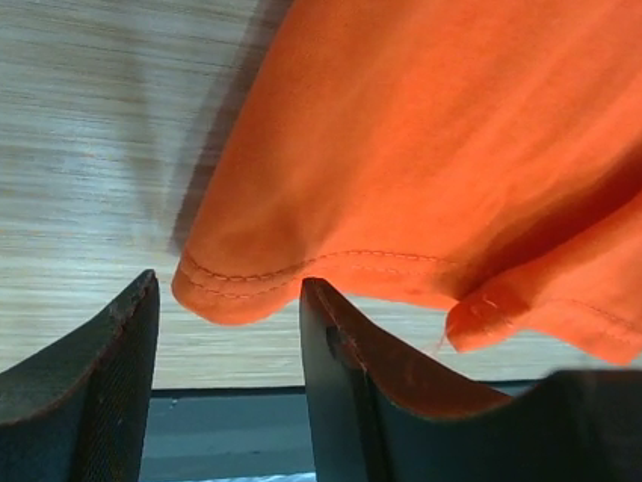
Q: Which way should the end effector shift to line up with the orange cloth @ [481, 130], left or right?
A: right
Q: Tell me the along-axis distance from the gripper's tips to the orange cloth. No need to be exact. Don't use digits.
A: two centimetres
